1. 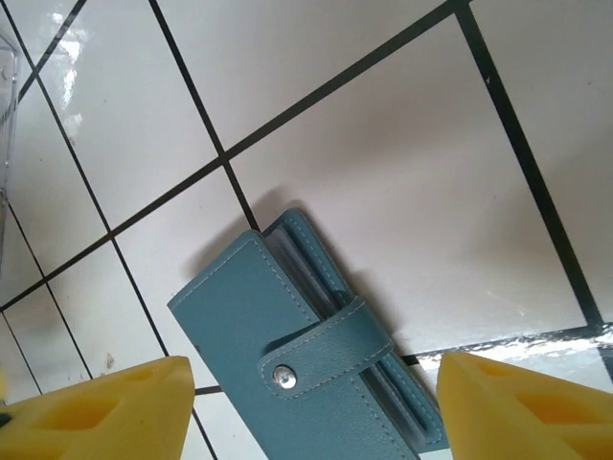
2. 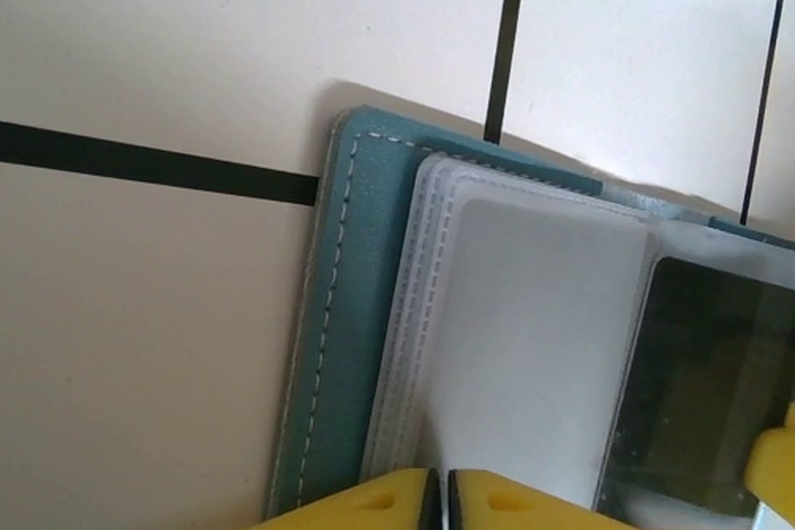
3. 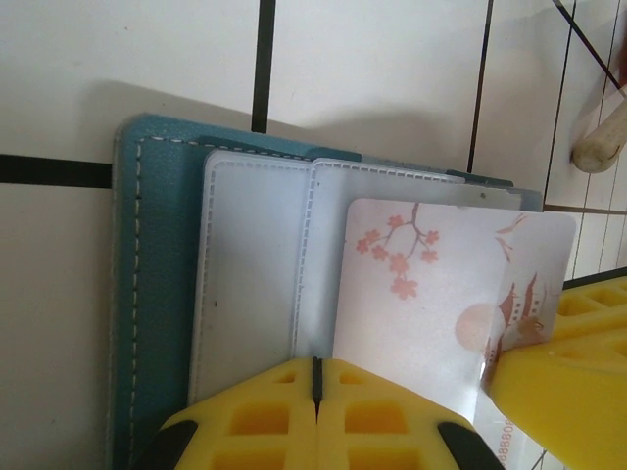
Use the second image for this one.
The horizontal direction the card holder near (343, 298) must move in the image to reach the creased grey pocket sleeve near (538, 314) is right.
